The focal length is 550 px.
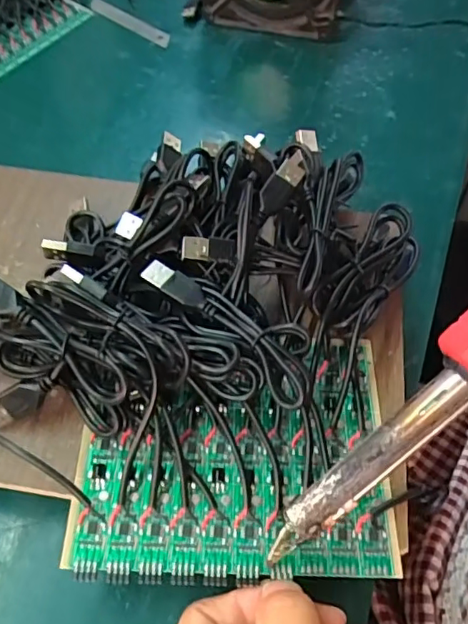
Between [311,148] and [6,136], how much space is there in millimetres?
239

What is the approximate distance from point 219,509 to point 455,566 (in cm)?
18.9

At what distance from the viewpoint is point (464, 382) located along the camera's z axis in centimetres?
20.1

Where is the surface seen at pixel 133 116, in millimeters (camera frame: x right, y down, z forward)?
(-80, -155, 445)

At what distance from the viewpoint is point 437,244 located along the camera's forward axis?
37.7 centimetres

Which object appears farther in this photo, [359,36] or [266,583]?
[359,36]

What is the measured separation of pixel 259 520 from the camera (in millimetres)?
237

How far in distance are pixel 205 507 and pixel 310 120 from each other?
1.080ft

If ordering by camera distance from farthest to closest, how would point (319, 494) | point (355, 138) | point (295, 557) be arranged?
point (355, 138)
point (295, 557)
point (319, 494)

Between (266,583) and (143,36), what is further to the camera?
(143,36)

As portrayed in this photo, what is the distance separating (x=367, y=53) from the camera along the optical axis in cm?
50.7

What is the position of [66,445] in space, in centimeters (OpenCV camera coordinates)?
(-7.8, 6.3, 25.4)

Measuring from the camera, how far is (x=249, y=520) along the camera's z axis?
23.7cm

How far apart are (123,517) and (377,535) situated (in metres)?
0.111

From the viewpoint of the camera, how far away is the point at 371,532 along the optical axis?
0.774 ft

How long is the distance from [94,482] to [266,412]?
86mm

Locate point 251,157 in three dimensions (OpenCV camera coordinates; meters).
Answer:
(0.010, -0.090, 0.326)

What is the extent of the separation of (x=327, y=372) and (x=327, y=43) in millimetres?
358

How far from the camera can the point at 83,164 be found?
416 mm

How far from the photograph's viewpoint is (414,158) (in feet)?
1.410

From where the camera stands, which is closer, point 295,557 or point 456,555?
point 295,557

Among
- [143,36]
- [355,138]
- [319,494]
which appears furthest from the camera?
[143,36]

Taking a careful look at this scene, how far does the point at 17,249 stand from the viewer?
12.58 inches
